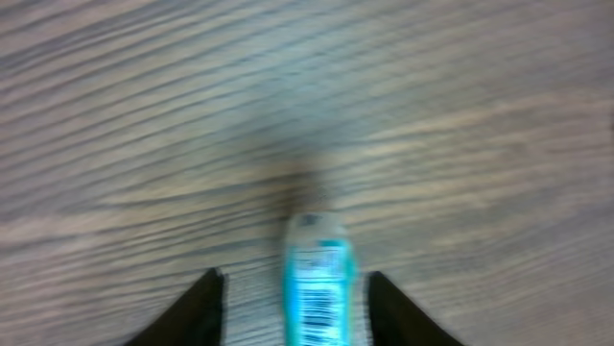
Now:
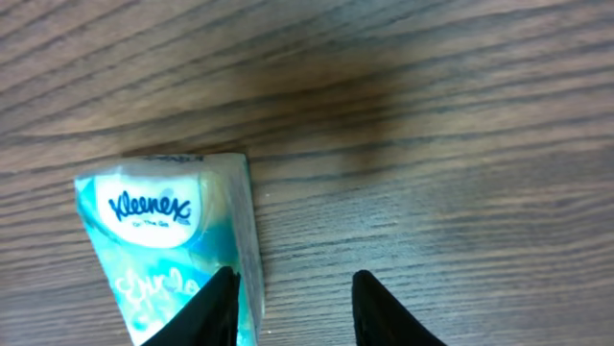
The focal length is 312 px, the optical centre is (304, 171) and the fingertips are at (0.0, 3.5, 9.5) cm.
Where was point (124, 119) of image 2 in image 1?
[184, 191]
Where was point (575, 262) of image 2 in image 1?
[492, 285]
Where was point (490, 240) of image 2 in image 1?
[439, 272]
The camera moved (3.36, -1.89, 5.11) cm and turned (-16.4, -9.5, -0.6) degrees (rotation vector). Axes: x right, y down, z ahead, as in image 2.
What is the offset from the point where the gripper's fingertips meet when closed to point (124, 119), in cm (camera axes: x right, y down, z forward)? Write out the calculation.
Match in image 1: (184, 191)
Lens distortion: small
With the camera's turn undone = (184, 191) rotated by (16.4, 9.5, 0.6) degrees = (239, 101)
Disparity in x = 239 − 124 = 115 px
Pixels from centre = 239 − 304 = -65 px
Depth = (focal length × move right − pixels from centre × move ahead) ÷ disparity = (312 × 3.36 − (-65) × 5.11) ÷ 115 = (1048.32 − (-332.15)) ÷ 115 = 1380.47 ÷ 115 = 12.0 cm
Right of the camera = (x − centre x) × depth ÷ focal length = (124 − 304) × 12.0 ÷ 312 = -6.9 cm
Down from the camera = (y − centre y) × depth ÷ focal length = (119 − 171) × 12.0 ÷ 312 = -2.0 cm
Offset = (right, down, depth) − fingertips = (-6.9, -2.0, 12.0) − (0.0, 3.5, 9.5) = (-6.9, -5.5, 2.5) cm
Between the fingers? no
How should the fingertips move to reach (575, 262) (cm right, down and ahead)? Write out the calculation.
Match in image 1: (492, 285)
Lens distortion: small
With the camera's turn undone = (492, 285) rotated by (16.4, 9.5, 0.6) degrees = (554, 201)
Disparity in y = 201 − 262 = -61 px
Pixels from centre = 201 − 171 = 30 px
Depth = (focal length × move down − pixels from centre × move ahead) ÷ disparity = (312 × (-1.89) − 30 × 5.11) ÷ (-61) = (-589.68 − 153.3) ÷ (-61) = -742.98 ÷ (-61) = 12.2 cm
Right of the camera = (x − centre x) × depth ÷ focal length = (575 − 304) × 12.2 ÷ 312 = 10.6 cm
Down from the camera = (y − centre y) × depth ÷ focal length = (262 − 171) × 12.2 ÷ 312 = 3.6 cm
Offset = (right, down, depth) − fingertips = (10.6, 3.6, 12.2) − (0.0, 3.5, 9.5) = (10.6, 0.1, 2.7) cm
Between the fingers? no
